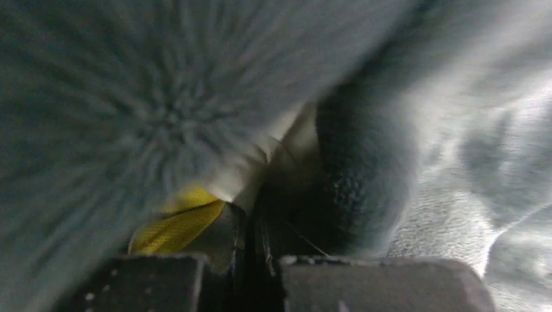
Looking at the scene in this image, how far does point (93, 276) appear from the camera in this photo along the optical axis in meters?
0.03

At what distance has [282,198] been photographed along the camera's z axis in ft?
0.37

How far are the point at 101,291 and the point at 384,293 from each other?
2.7 centimetres

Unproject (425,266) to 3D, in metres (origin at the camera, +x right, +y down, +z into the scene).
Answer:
(0.015, 0.011, 0.034)

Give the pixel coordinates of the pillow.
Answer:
(179, 229)

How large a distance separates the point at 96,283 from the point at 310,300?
0.02m

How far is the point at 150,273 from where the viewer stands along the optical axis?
0.03m

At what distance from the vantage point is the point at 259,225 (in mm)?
99

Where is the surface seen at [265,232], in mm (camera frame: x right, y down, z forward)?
(-3, 21, 92)

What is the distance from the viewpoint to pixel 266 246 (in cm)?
8.3

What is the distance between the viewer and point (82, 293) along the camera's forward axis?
0.100 feet

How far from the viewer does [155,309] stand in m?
0.03

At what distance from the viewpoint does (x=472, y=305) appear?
32 millimetres
